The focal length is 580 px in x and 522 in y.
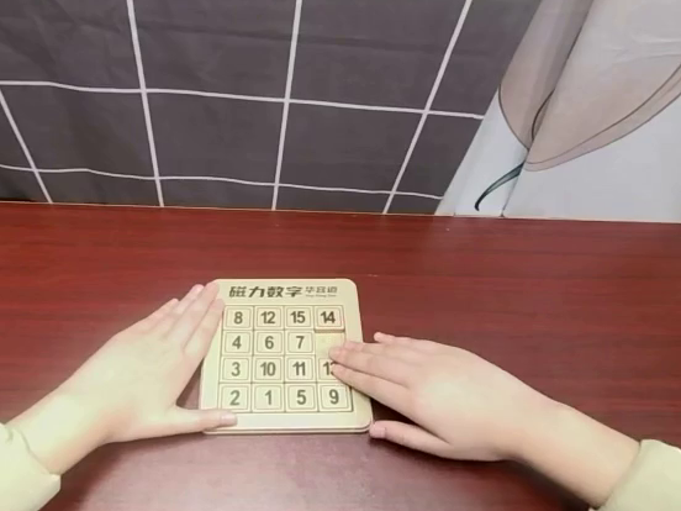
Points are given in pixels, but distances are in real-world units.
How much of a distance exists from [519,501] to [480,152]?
0.35 meters

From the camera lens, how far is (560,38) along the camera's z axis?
20.37 inches

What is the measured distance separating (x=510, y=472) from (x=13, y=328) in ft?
1.51

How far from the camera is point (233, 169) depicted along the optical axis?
584mm

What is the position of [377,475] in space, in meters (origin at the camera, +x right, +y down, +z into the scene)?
(0.028, 0.198, 0.485)

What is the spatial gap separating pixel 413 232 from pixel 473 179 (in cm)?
9.5

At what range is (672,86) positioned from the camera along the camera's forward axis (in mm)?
516

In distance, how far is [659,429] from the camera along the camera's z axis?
50.4cm

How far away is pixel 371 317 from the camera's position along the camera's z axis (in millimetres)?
568

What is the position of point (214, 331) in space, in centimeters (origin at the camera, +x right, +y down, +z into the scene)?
(-11.6, 7.7, 52.8)

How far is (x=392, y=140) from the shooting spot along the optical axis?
556 millimetres

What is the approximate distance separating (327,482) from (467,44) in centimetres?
40.7

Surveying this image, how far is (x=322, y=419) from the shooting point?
0.49 meters

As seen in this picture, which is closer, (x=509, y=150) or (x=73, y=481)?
(x=73, y=481)

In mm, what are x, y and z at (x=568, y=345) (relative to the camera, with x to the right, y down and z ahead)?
(210, 91, 566)

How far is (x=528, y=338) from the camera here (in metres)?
0.57

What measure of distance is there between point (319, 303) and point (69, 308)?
0.790 ft

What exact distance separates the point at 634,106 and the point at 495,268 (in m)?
0.22

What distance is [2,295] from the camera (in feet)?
1.73
